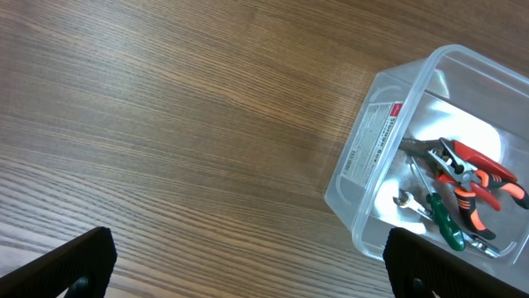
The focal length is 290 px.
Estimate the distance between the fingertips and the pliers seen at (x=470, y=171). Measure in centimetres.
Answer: 34.4 centimetres
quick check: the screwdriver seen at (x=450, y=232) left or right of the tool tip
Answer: right
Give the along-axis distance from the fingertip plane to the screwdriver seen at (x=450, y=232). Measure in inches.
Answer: 7.1 inches
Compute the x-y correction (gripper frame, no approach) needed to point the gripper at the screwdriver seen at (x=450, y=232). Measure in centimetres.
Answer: right by 23.1 centimetres; down by 16.9 centimetres
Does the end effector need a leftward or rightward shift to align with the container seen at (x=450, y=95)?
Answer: right
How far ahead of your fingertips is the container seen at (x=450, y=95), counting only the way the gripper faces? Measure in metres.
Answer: 0.254 metres
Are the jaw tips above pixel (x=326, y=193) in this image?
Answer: no
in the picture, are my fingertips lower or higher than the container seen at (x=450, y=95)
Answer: lower
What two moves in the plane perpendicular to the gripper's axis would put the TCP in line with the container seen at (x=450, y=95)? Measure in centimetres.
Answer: right by 23.4 centimetres; down by 2.9 centimetres
